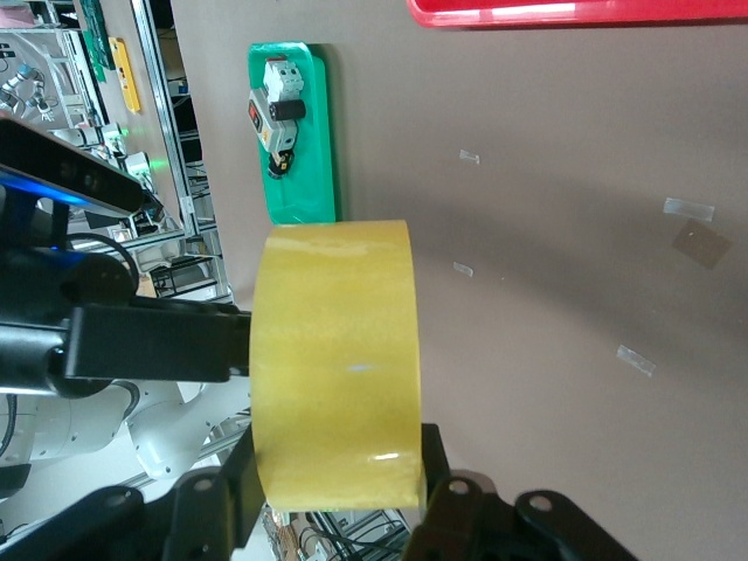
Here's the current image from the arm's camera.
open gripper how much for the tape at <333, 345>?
Around 49 millimeters.

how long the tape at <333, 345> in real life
Around 95 millimeters.

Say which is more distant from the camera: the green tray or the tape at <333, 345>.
The green tray.

